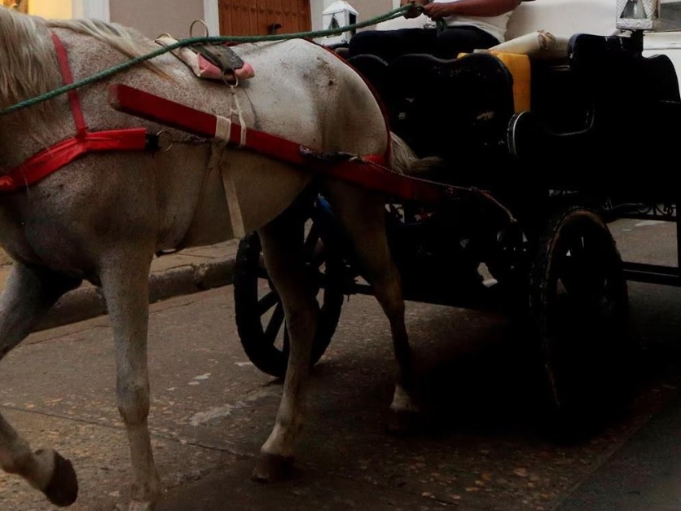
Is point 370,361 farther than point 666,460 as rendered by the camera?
Yes

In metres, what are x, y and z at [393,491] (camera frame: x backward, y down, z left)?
(-3.04, 0.79, -0.17)

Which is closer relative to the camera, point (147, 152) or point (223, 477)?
point (147, 152)

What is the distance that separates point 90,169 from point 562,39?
2.42 meters

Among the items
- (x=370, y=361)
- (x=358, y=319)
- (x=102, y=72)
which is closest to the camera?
(x=102, y=72)

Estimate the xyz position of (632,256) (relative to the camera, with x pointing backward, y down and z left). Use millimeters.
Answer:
(-7971, -13, -2491)

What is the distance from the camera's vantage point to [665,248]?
835 centimetres

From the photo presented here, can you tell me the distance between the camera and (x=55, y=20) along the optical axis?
2492 millimetres

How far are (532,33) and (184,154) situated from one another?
6.11 feet

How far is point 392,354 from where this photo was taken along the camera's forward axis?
4.86 meters

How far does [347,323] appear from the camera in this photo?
556 cm

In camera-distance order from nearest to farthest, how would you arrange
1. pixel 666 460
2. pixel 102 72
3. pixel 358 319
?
pixel 102 72
pixel 666 460
pixel 358 319

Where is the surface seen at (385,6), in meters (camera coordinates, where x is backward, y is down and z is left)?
(-11.59, -3.33, -0.60)

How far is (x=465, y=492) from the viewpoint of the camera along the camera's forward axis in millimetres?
3063

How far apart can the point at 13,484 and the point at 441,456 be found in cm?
156

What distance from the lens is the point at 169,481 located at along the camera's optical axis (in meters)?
3.05

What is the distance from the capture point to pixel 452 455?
11.1ft

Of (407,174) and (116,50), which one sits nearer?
(116,50)

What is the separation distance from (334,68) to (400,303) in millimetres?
994

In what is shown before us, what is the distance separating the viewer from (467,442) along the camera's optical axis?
11.6 feet

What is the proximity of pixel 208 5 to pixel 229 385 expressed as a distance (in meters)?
5.85

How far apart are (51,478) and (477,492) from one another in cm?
141

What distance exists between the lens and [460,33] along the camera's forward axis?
3.78m
